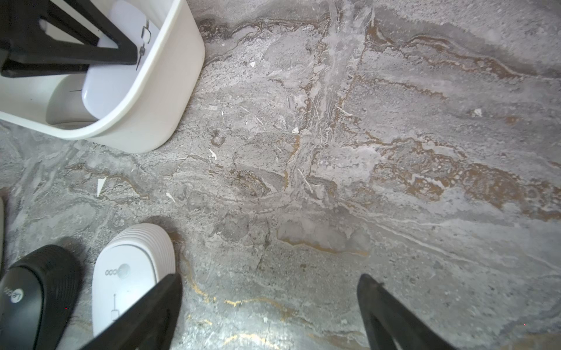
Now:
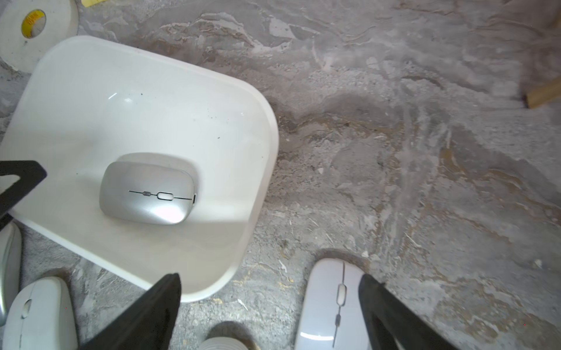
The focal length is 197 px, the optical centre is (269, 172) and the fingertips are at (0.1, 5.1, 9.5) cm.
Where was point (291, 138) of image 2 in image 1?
[226, 43]
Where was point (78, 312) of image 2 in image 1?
[9, 228]
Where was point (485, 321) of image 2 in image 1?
[427, 178]
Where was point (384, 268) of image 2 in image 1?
[315, 141]
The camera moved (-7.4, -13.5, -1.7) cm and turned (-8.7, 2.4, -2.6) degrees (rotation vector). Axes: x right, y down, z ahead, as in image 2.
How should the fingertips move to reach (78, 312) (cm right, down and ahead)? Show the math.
In image 1: (9, 228)
Lens distortion: small
Without the rotation = (9, 228) rotated by (8.7, -2.4, 2.6) degrees = (-9, 187)
Parallax in y = 187 − 312 = -125 px
Pixels from centre = 187 − 172 = 15 px
Depth = (focal length × move down − pixels from centre × move ahead) ÷ parallax = (197 × (-13.5) − 15 × (-1.7)) ÷ (-125) = (-2659.5 − (-25.5)) ÷ (-125) = -2634 ÷ (-125) = 21.1 cm
Right of the camera ≈ -20.5 cm
Down from the camera ≈ 14.2 cm
Offset = (right, down, depth) − fingertips = (-20.5, 14.2, 21.1) − (0.1, 5.1, 9.5) = (-20.6, 9.1, 11.6) cm
Between the fingers? no
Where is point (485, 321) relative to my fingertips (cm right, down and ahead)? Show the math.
In image 1: (427, 178)
Lens distortion: small
Without the rotation = (427, 178) rotated by (8.7, -2.4, 2.6) degrees = (415, 155)
Parallax in y = 155 − 321 = -166 px
Pixels from centre = 155 − 172 = -17 px
Depth = (focal length × move down − pixels from centre × move ahead) ÷ parallax = (197 × (-13.5) − (-17) × (-1.7)) ÷ (-166) = (-2659.5 − 28.9) ÷ (-166) = -2688.4 ÷ (-166) = 16.2 cm
Right of the camera ≈ 17.9 cm
Down from the camera ≈ 11.5 cm
Offset = (right, down, depth) − fingertips = (17.9, 11.5, 16.2) − (0.1, 5.1, 9.5) = (17.8, 6.4, 6.7) cm
Between the fingers? no
